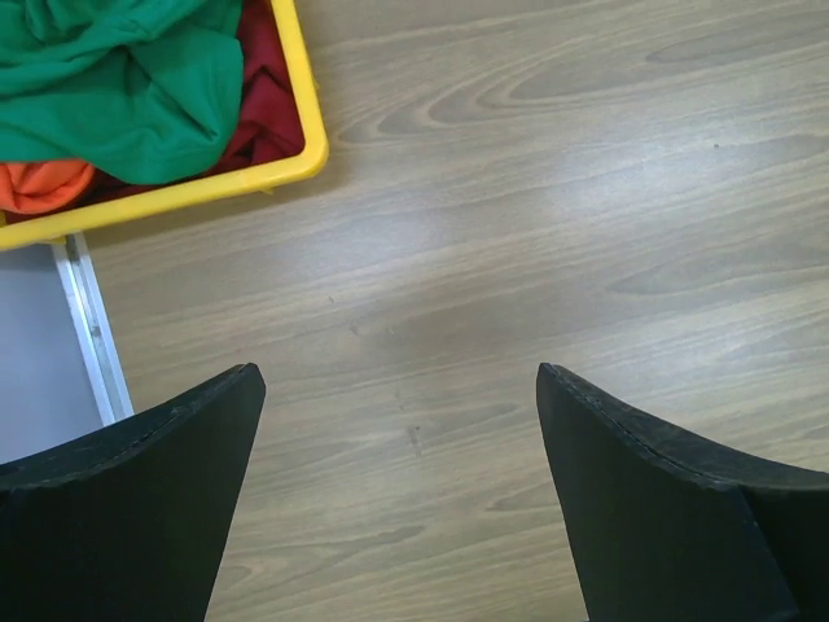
Question: Tell me how far the end effector's fingertips are from the green t-shirt. In centimetres, please. Answer in JSON.
Answer: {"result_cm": 23.8}

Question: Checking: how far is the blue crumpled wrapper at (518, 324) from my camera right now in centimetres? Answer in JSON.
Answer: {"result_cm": null}

